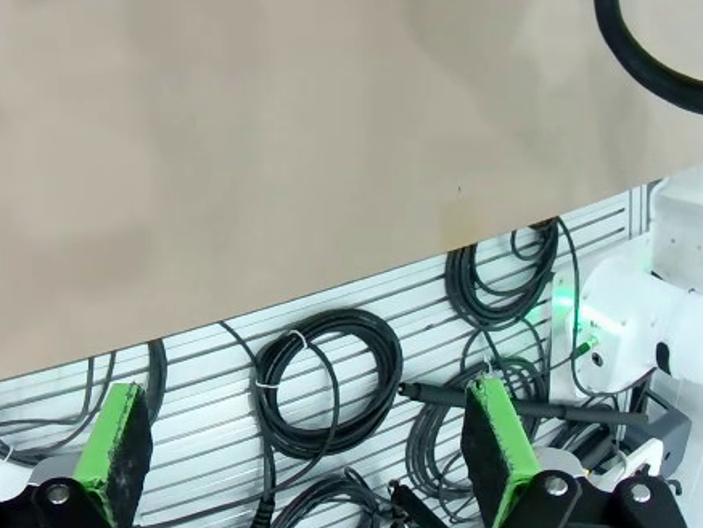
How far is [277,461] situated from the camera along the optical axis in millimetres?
644

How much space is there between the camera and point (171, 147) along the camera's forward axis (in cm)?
37.2

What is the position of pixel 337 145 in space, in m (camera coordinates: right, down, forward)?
(-0.010, -0.088, 0.427)

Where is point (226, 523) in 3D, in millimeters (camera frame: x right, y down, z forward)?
(-143, 312, 636)

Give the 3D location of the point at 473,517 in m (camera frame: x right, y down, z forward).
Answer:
(0.196, 0.392, 0.835)

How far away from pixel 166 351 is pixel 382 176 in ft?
0.929

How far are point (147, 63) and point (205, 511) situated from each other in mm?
506

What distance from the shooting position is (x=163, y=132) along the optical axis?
0.368 m

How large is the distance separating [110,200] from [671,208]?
6.451 feet

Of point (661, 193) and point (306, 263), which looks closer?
point (306, 263)

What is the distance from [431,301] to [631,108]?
0.321 m

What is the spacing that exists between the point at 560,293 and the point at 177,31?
62.5cm

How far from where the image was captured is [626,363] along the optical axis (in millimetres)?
754

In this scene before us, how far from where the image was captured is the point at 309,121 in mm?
412

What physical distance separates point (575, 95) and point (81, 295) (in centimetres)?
47.2

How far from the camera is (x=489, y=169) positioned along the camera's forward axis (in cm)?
49.7

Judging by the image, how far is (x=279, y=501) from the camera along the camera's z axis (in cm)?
65.6

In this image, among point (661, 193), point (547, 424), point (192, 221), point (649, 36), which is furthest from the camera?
point (661, 193)

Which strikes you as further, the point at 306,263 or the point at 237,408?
the point at 237,408

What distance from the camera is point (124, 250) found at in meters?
0.377

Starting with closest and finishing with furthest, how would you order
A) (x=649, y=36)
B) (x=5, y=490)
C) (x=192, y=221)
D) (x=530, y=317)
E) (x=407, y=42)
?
(x=192, y=221) < (x=407, y=42) < (x=5, y=490) < (x=649, y=36) < (x=530, y=317)

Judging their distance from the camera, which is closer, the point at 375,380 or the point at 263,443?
the point at 263,443

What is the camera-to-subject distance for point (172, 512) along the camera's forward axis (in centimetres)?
60.7
